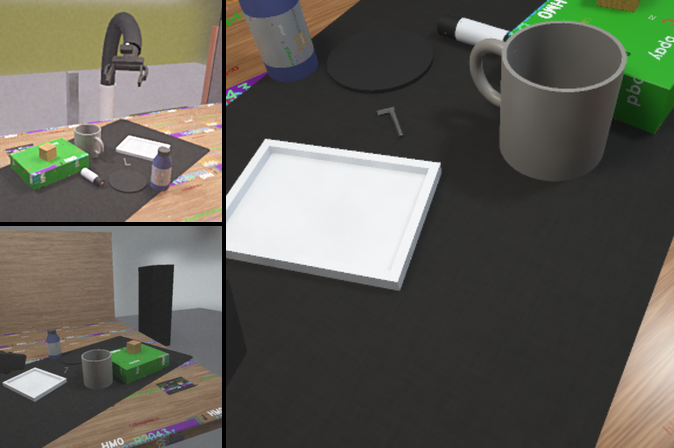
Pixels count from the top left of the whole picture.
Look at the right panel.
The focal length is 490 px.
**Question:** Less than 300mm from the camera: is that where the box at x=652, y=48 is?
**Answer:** no

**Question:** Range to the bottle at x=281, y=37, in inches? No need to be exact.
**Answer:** It's roughly 16in from the lens.

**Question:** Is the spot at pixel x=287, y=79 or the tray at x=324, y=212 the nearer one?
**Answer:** The tray at x=324, y=212, by the look of it.

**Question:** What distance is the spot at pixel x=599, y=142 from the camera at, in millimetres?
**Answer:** Its depth is about 342mm.

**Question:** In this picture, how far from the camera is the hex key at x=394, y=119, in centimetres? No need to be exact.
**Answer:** 40cm, roughly.

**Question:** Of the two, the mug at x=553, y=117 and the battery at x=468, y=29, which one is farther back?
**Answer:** The battery.

